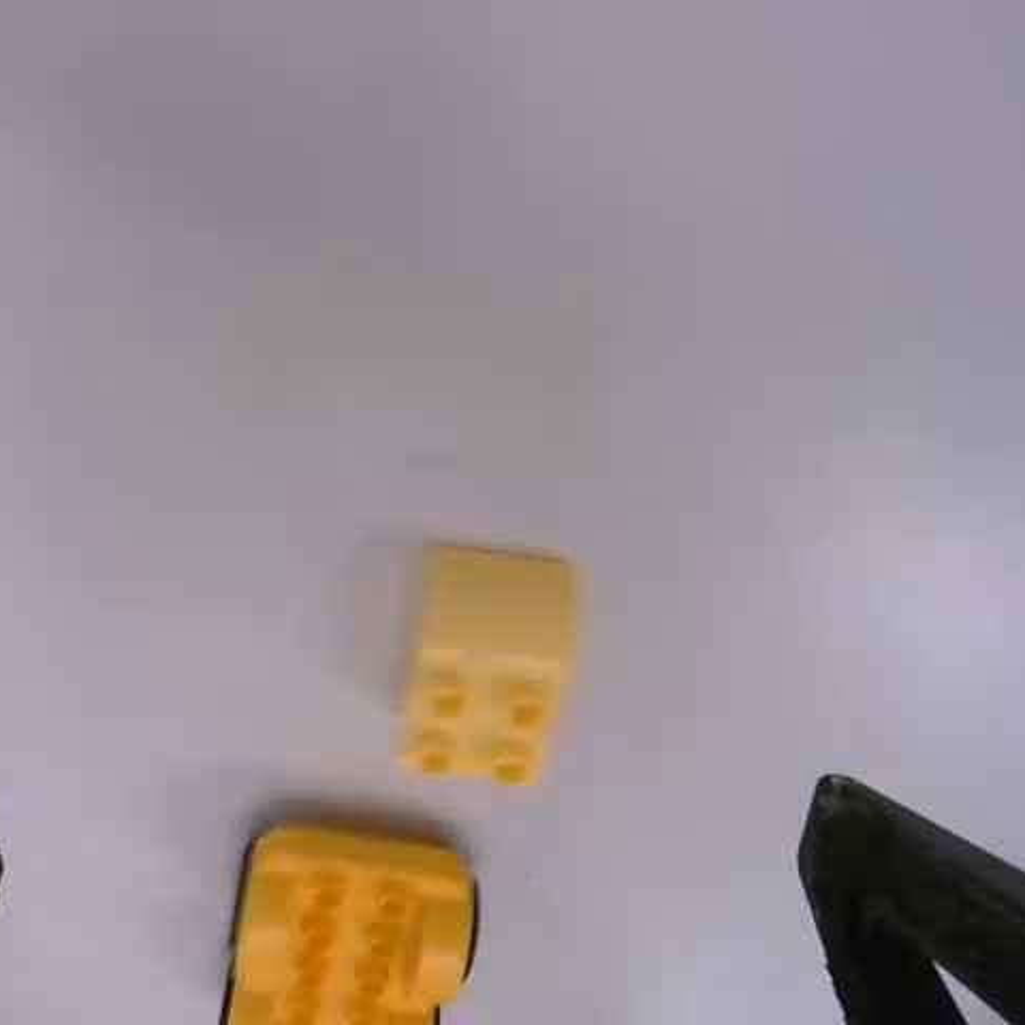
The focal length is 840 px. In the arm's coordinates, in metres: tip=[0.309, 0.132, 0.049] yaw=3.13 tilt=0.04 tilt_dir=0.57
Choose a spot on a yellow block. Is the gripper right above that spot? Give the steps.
Yellow block: at (494, 660)
Spot straight below the gripper: (411, 497)
Gap right in the picture ≈ 0.017 m
Gap up in the picture ≈ -0.028 m
Picture right, in the arm's axes = (cos(yaw), sin(yaw)) = (cos(3.13), sin(3.13)) = (-1.000, 0.012)
Picture up, in the arm's axes = (-sin(yaw), cos(yaw)) = (-0.012, -1.000)
Move = gap right × picture right + gap up × picture up = 0.017 × (-1.000, 0.012) + (-0.028) × (-0.012, -1.000) = (-0.017, 0.028) m
New position = tip + move = (0.309, 0.132) + (-0.017, 0.028) = (0.292, 0.160) m
Distance to move = √((-0.017)² + 0.028²) = 0.033 m
Lined up (within 0.02 m)? 0.033 ≥ 0.02, so no
